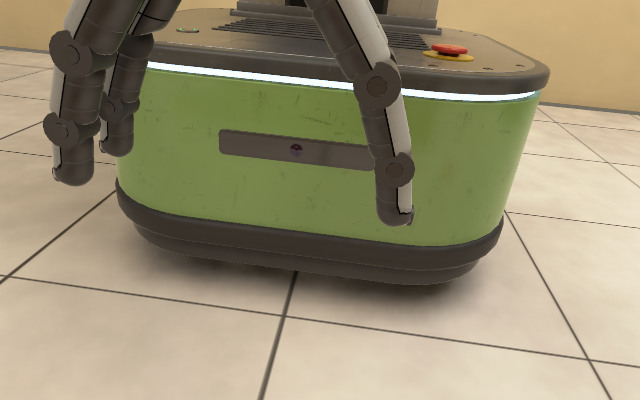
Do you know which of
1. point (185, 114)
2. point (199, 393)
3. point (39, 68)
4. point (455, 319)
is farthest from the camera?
point (39, 68)

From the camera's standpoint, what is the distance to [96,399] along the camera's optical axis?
33.3cm

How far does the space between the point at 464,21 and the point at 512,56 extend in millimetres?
1003

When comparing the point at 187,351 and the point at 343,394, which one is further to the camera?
the point at 187,351

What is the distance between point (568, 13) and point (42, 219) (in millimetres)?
1454

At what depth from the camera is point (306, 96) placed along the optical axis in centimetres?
34.8

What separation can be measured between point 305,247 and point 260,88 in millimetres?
156

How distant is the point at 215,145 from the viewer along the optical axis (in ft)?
1.238

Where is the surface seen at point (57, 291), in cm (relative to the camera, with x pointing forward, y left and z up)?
(43.7, 27.2, -9.5)

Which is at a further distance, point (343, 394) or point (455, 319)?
point (455, 319)

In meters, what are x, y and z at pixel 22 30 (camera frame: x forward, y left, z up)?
(1.498, 1.057, 0.602)

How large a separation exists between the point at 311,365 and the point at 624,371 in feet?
0.976

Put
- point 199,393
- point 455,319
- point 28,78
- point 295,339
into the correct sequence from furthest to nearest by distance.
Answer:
point 28,78 > point 455,319 > point 295,339 > point 199,393

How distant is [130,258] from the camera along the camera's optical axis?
19.47 inches

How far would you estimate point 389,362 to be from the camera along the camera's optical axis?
0.388m

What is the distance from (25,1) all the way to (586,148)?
1795 millimetres

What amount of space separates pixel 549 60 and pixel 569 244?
0.973m

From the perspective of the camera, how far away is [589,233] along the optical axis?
63.2 centimetres

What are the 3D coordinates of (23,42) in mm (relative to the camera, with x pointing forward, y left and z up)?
(1518, 1067, 567)

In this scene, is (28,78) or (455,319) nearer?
(455,319)

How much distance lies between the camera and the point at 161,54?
345mm

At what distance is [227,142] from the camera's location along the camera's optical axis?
14.72 inches

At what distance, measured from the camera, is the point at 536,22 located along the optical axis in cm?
129.7
